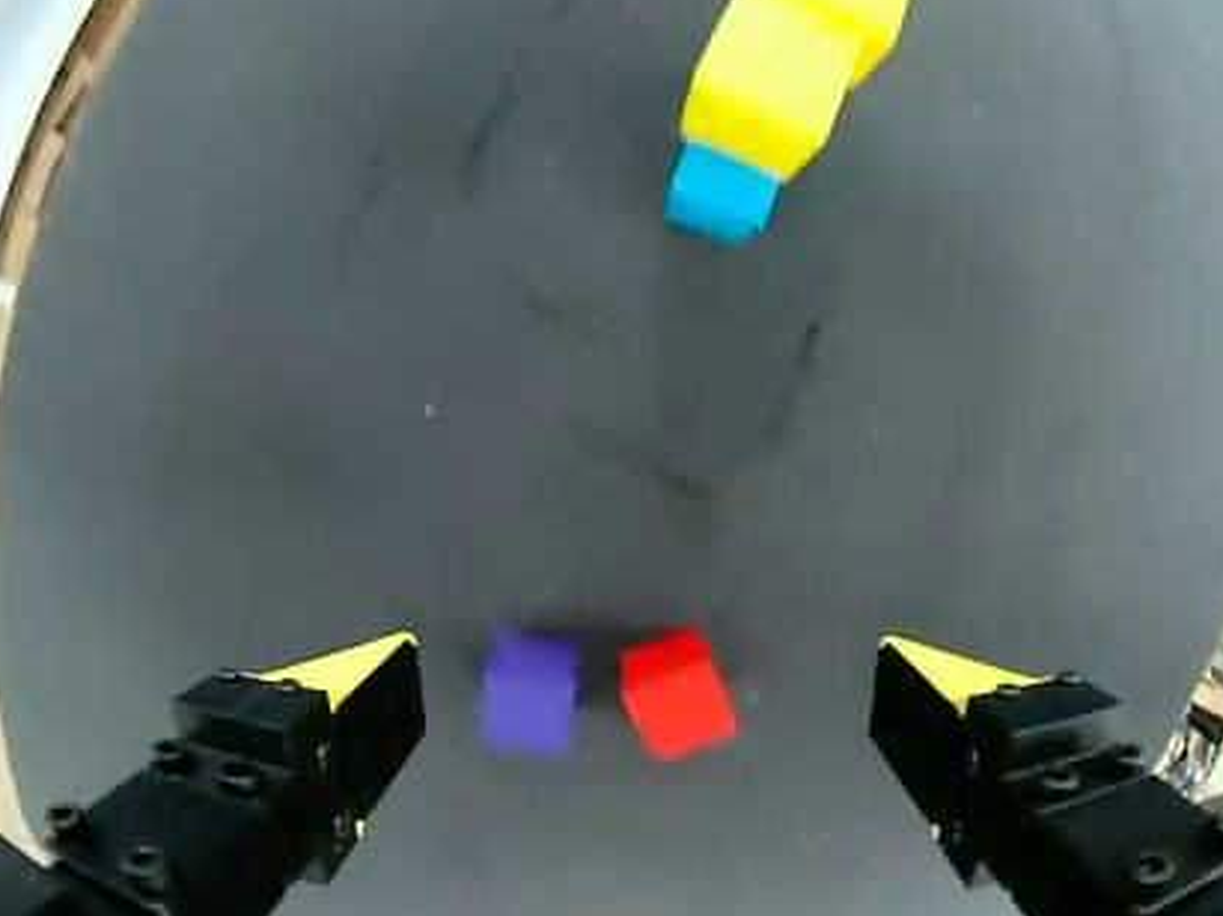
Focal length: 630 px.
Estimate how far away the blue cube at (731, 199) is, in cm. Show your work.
True size ≈ 3.0 cm
Endpoints: (674, 179), (770, 213)
Size in the image = √((770 − 674)² + (213 − 179)²) = 102 px
Distance = focal length × true size ÷ size in the image = 630 × 3.0 ÷ 102 = 18.5 cm
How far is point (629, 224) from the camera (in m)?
0.202
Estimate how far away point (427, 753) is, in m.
0.214
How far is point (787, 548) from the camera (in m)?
0.213
